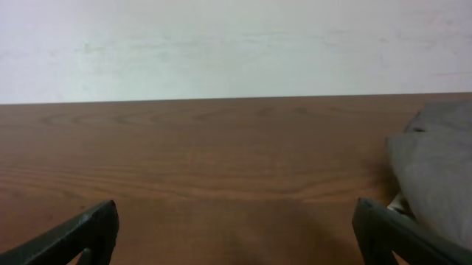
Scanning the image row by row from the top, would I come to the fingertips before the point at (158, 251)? Yes.
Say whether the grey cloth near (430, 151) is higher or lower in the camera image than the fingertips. The grey cloth near (430, 151) is higher in the camera image.
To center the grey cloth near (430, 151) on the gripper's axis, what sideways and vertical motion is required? Go 18.9 centimetres right and 4.1 centimetres down.
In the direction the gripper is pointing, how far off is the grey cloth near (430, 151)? 13.0 centimetres.
